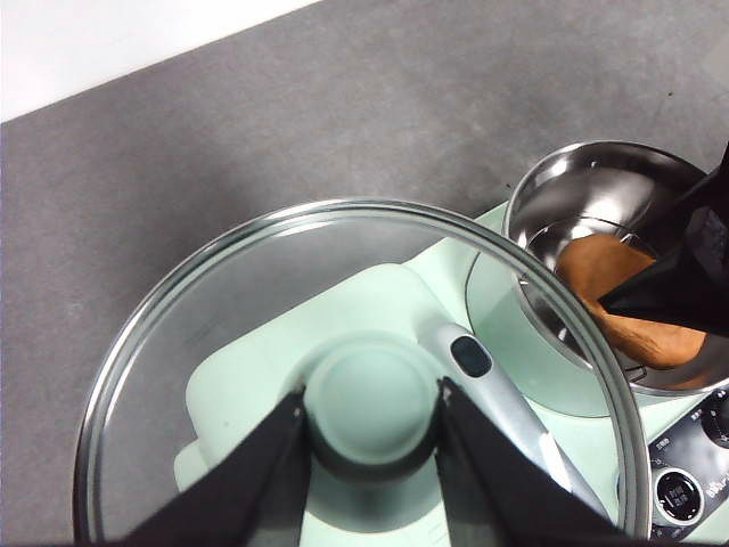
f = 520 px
How far into the scene is the spot at pixel (243, 31), counting from the camera?
Answer:
0.526 meters or so.
How far off is the spot at pixel (152, 401) from whoever took this picture?
Answer:
Somewhere near 0.375 meters.
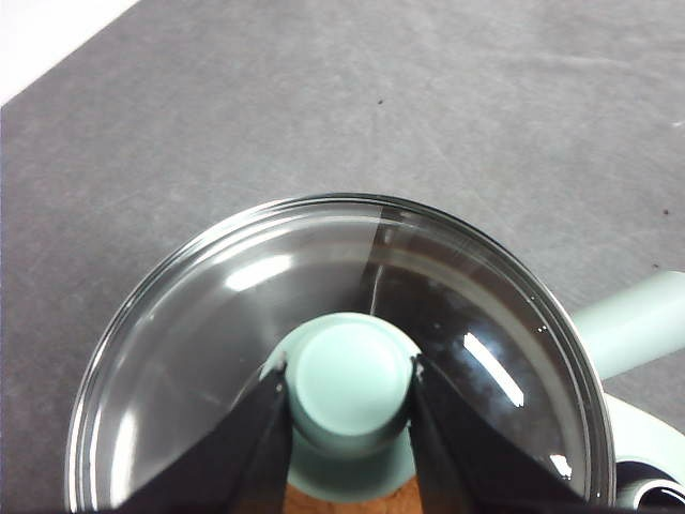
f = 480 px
How far into the scene is the knob near (352, 382), counting from the camera?
Answer:
0.113 meters or so.
How far off is the spot at pixel (315, 246) from whoever took this picture?
Answer:
Somewhere near 0.191 meters.
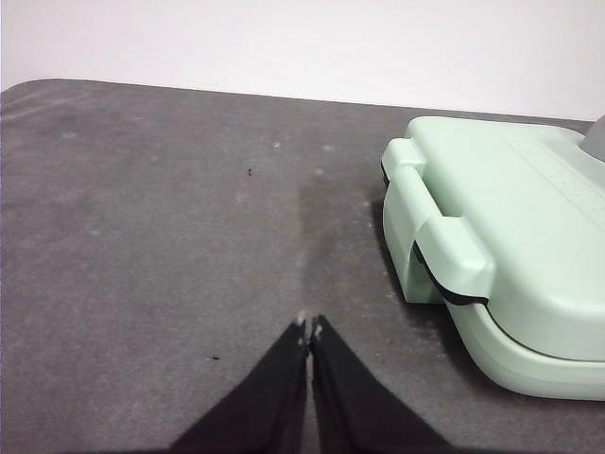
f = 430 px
How far into the scene is the griddle cover near (510, 237), counting from the camera?
Answer:
0.229 meters or so.
How far off is the spot at pixel (48, 287) from whoever took this picture?
Answer:
Somewhere near 0.289 meters.
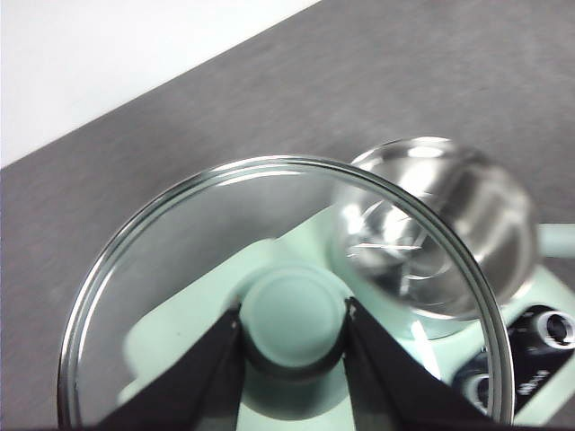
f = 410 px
How far into the scene is the small steamer near (508, 225), counting from the camera?
Answer:
0.333 meters or so.
How far off is the spot at pixel (243, 303) from whoever took this picture?
Answer:
Somewhere near 0.113 meters.
